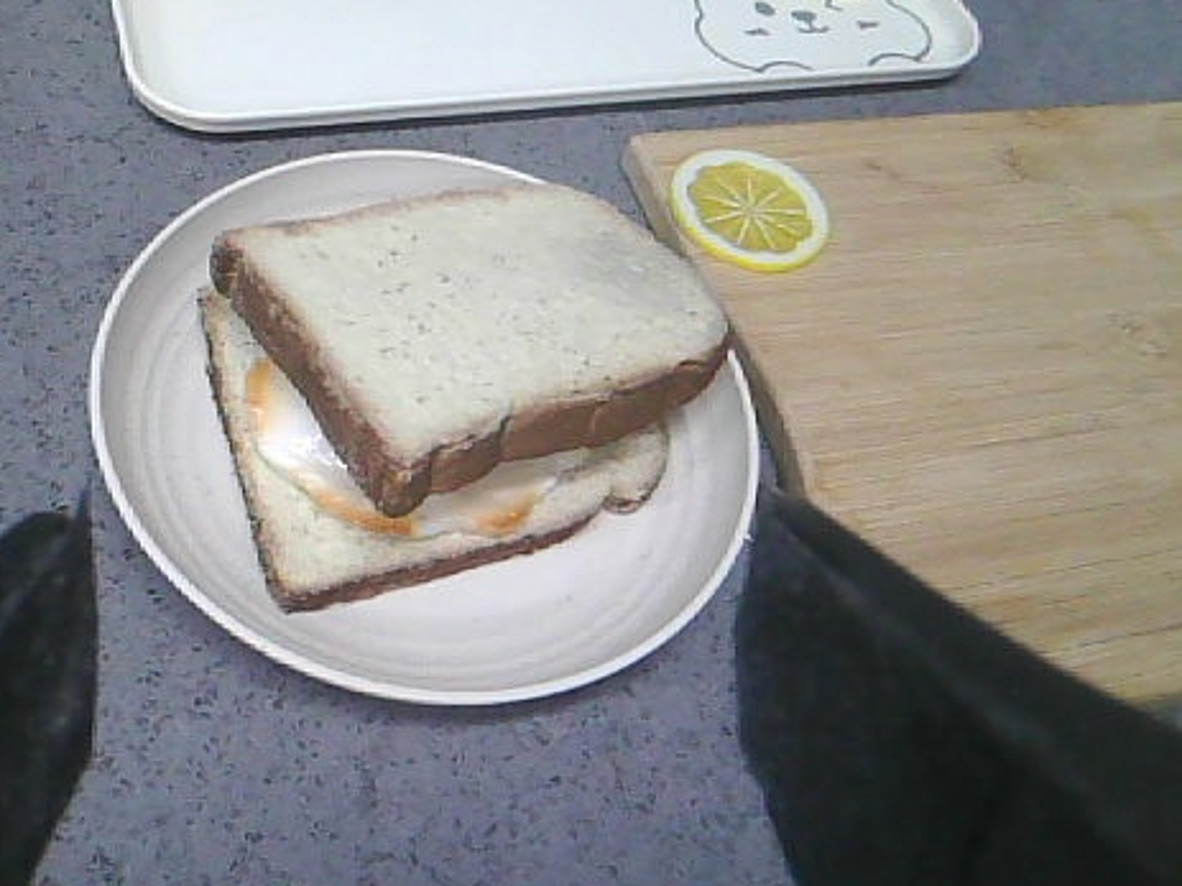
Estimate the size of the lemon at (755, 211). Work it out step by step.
Physical size: about 6.1 cm
Opposite edges: (673, 184), (828, 236)
Size in the image = sqrt((828 - 673)^2 + (236 - 184)^2) = 163 px
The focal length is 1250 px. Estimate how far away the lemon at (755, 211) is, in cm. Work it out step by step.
Depth = focal length * physical size / size in the image = 1250 * 6.1 / 163 = 46.8 cm
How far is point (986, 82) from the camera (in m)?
0.572
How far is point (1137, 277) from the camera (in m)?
0.479
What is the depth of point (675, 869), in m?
0.316
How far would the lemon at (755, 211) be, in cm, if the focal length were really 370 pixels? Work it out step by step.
Depth = focal length * physical size / size in the image = 370 * 6.1 / 163 = 13.8 cm
